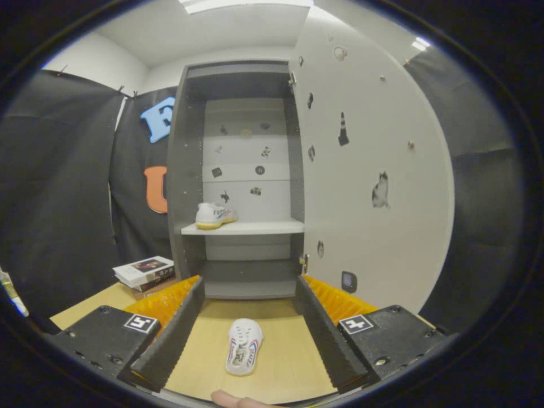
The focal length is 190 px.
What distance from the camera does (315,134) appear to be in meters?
0.353

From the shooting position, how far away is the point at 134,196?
87.4 centimetres

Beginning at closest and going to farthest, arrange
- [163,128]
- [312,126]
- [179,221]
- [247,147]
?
[312,126] → [179,221] → [247,147] → [163,128]

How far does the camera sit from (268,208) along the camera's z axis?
0.722 m

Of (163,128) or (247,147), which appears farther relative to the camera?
(163,128)

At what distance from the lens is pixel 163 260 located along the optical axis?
0.670 m

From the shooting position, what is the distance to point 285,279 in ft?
1.677

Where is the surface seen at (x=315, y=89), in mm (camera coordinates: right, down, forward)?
(99, -270, 305)

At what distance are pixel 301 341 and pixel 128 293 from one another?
2.262 feet

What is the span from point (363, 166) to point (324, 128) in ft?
0.467

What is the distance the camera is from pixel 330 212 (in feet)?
1.030

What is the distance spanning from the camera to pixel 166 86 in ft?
3.076

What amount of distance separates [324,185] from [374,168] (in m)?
0.149

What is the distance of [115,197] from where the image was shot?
2.775 feet

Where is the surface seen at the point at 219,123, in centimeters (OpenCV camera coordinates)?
(-21.2, -39.6, 70.2)

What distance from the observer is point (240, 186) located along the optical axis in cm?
71.2

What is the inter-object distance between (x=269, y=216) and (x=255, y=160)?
0.851 feet

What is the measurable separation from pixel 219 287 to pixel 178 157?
0.438 meters

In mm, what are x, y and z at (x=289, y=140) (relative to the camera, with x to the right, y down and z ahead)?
(74, -281, 677)

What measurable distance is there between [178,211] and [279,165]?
0.436 metres

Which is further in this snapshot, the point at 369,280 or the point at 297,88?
the point at 297,88

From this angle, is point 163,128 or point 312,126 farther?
point 163,128

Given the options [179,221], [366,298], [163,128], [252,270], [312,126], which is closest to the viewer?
[366,298]
